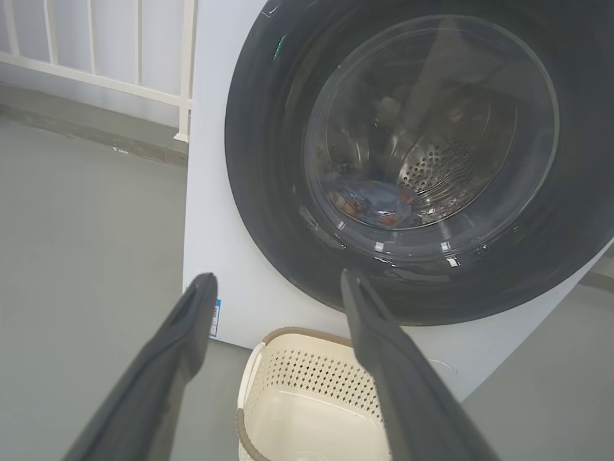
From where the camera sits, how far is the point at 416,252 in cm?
45.3

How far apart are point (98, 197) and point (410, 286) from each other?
93.4 centimetres

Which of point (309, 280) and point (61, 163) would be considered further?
point (61, 163)

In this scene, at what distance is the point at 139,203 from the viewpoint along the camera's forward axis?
3.092ft

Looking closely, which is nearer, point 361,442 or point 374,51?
point 374,51

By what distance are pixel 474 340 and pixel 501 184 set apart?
0.26 m

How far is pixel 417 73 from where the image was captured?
1.149 ft

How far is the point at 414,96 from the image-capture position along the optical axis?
1.215ft

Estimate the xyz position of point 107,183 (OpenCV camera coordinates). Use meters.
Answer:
(-0.659, -0.154, 0.983)

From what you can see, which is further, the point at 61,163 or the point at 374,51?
the point at 61,163

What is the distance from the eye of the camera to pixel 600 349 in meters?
0.87

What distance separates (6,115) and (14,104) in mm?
107

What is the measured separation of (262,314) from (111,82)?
3.345ft

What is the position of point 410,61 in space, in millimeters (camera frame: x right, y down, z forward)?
(113, -185, 341)

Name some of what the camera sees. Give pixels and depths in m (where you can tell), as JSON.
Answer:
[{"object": "clothes", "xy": [368, 201]}, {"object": "cream basket", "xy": [314, 410], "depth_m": 0.560}, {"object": "white washing machine", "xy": [212, 210], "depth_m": 0.454}]

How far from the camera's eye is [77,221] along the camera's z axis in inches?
31.76

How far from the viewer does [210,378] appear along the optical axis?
1.794ft

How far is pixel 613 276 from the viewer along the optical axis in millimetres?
1211
